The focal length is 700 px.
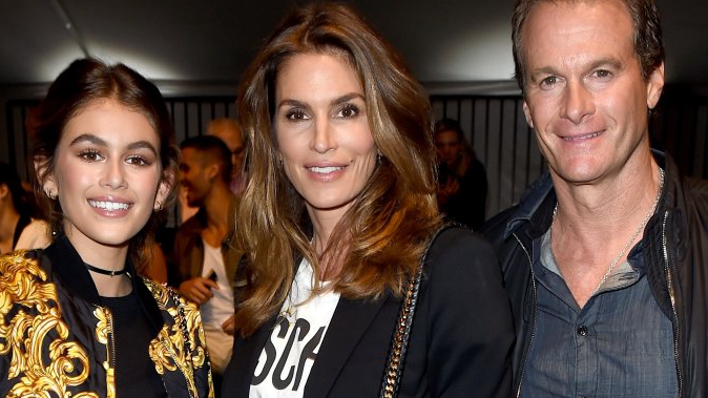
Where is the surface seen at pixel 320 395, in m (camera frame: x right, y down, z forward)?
(-0.07, 0.40, 1.41)

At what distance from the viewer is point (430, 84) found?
8587mm

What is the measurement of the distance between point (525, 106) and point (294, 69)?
1.84 ft

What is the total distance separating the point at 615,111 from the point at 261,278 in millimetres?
934

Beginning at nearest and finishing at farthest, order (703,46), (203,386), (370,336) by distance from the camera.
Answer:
(370,336) → (203,386) → (703,46)

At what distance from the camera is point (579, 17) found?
4.93 ft

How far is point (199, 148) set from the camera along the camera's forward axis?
395 centimetres

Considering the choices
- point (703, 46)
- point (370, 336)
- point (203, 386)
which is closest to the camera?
point (370, 336)

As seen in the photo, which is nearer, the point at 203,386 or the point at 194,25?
the point at 203,386

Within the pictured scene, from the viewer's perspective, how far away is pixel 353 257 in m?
1.57

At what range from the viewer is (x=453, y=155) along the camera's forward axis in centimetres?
611

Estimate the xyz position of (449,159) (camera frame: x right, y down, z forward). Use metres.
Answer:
(0.83, -0.35, 6.10)

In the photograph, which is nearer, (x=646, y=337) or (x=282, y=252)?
(x=646, y=337)

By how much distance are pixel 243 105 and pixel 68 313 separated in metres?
0.66

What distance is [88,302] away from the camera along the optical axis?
1619 millimetres

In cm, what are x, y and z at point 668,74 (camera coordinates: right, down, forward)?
(360, -143, 800)

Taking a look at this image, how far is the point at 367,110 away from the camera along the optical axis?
1601 millimetres

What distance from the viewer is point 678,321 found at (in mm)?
1422

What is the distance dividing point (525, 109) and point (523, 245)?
330mm

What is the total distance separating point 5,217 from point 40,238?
1.07 ft

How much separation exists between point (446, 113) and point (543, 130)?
23.8 feet

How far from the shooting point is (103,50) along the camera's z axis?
888 centimetres

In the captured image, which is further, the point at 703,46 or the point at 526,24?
the point at 703,46
